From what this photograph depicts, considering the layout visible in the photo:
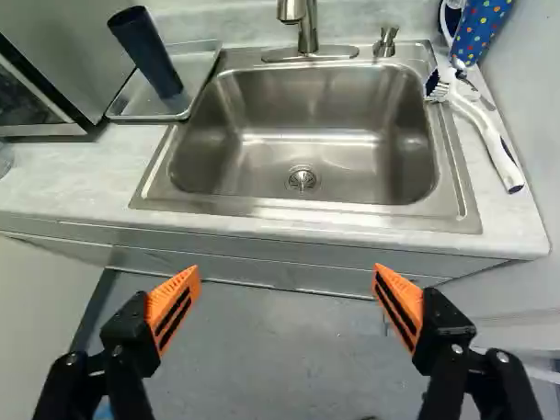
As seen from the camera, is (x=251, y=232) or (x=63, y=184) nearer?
(x=251, y=232)

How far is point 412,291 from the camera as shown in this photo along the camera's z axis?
5.36 inches

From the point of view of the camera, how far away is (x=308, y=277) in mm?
695

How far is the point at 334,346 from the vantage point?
3.289 feet

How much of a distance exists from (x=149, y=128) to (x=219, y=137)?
0.183 metres

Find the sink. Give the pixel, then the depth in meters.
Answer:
[304,212], 0.387 meters

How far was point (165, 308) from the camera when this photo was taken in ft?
0.425

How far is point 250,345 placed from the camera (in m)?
1.042

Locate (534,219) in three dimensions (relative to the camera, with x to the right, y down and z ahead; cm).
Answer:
(39.9, 1.4, 32.7)

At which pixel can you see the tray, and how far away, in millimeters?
(191, 68), 652 millimeters

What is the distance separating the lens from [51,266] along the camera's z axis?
1016 mm

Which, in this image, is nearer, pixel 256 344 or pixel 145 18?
pixel 145 18

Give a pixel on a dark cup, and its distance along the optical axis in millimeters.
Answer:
(147, 51), 496 millimeters

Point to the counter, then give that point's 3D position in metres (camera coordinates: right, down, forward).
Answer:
(68, 188), at (-0.470, -0.046, 0.493)

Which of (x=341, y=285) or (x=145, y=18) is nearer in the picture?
(x=145, y=18)

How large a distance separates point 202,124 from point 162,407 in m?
1.237

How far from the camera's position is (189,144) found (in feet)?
1.800

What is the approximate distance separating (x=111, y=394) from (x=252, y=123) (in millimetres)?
761

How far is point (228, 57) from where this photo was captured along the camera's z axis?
25.84 inches

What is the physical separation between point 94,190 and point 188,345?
3.067 feet

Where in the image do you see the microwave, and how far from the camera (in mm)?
(61,45), 450 mm

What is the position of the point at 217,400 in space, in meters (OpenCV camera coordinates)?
(-0.284, 0.865, 0.953)
